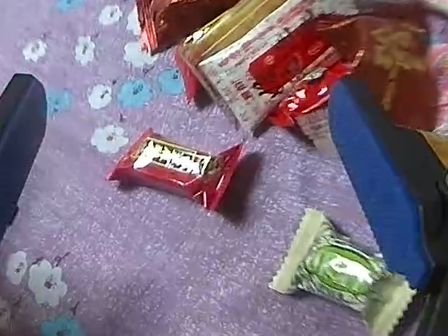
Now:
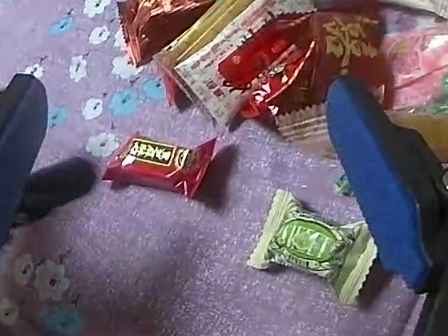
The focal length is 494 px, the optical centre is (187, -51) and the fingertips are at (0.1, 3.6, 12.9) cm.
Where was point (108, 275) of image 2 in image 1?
[110, 283]
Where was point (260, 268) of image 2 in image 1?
[283, 292]
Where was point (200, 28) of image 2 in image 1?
[230, 21]
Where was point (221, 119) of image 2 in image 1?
[247, 123]
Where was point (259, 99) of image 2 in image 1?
[292, 107]
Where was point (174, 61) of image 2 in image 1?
[199, 56]
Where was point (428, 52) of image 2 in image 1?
out of view
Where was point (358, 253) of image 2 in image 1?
[395, 286]
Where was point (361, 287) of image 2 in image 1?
[396, 322]
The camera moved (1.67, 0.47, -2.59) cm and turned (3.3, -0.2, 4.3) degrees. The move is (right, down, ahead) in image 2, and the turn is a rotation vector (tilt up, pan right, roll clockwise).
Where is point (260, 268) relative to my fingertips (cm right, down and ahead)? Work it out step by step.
In image 1: (283, 292)
Lens distortion: too large to triangulate
Depth ≈ 17.0 cm
Right of the camera ≈ 3.0 cm
Down from the camera ≈ 13.0 cm
From the fingertips = (right, down, depth) − fingertips = (3.0, 13.0, 17.0) − (0.1, 3.6, 12.9) = (2.9, 9.4, 4.1) cm
Would closing now pinch that exact spot? no
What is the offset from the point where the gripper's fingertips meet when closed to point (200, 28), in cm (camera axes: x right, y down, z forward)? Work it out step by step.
In image 1: (230, 21)
Lens distortion: small
Without the rotation = (230, 21) rotated by (-3.3, 0.2, -4.3) degrees = (239, 47)
Shift in x = 239 − 200 = 39 px
Pixels from centre = 239 − 187 = 52 px
Depth = (focal length × move right − pixels from centre × move ahead) / shift = (494 × 1.67 − 52 × (-2.59)) / 39 = (824.98 − (-134.68)) / 39 = 959.66 / 39 = 24.6 cm
Right of the camera = (x − centre x) × depth / focal length = (200 − 187) × 24.6 / 494 = 0.6 cm
Down from the camera = (y − centre y) × depth / focal length = (28 − (-51)) × 24.6 / 494 = 3.9 cm
From the fingertips = (right, down, depth) − fingertips = (0.6, 3.9, 24.6) − (0.1, 3.6, 12.9) = (0.5, 0.3, 11.7) cm
Would closing now pinch that exact spot? no
